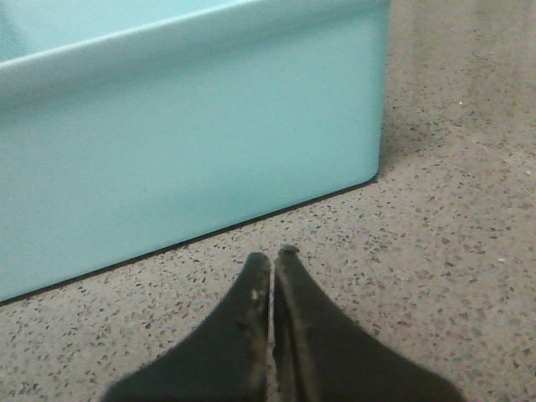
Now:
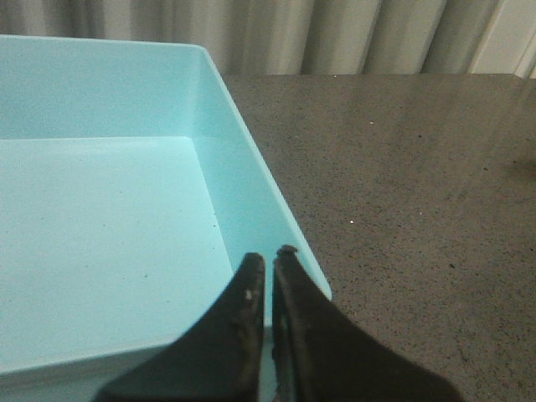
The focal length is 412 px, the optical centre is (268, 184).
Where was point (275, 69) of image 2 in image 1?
out of view
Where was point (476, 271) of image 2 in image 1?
out of view
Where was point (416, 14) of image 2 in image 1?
out of view
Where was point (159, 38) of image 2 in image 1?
out of view
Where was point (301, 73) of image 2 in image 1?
out of view
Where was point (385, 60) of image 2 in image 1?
out of view
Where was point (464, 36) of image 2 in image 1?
out of view
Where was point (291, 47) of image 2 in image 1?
out of view
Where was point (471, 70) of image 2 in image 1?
out of view
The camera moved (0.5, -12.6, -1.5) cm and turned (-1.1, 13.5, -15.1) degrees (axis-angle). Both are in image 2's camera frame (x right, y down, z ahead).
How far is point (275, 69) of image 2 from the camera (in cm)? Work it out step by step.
In image 1: out of view, so can't triangulate
Depth by eye ≈ 65.2 cm
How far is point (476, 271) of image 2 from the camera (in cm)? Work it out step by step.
In image 1: out of view, so can't triangulate
Depth by eye ≈ 35.8 cm
